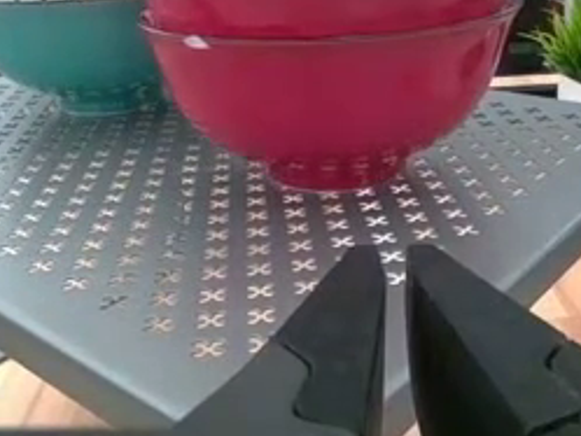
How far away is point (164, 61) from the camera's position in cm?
20.7

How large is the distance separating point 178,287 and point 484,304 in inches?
4.44

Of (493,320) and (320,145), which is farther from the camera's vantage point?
(320,145)

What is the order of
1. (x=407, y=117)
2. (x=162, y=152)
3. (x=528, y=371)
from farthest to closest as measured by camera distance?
(x=162, y=152), (x=407, y=117), (x=528, y=371)

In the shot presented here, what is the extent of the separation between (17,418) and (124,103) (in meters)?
0.18

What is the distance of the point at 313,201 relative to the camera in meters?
0.22

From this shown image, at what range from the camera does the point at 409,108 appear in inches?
7.65

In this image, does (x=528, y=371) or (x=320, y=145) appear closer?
(x=528, y=371)

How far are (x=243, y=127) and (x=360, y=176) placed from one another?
0.133 ft

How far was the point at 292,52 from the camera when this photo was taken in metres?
0.18

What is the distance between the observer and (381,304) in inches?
3.38

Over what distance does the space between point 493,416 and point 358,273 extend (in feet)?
0.10

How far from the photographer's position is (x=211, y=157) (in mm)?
266

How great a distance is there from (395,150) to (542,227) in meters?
0.04

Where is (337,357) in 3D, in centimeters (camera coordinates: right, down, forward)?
(0.4, 1.3, 7.2)

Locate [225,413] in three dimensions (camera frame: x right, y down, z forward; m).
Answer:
(-0.005, 0.016, 0.063)

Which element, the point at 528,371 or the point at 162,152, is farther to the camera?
the point at 162,152

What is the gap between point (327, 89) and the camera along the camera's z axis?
0.19m

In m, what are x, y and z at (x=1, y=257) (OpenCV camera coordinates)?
(-0.078, 0.010, 0.209)

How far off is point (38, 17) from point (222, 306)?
16.4 cm

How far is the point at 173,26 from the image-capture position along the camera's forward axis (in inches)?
7.64

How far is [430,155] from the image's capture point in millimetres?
255

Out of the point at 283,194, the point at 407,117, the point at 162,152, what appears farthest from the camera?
the point at 162,152
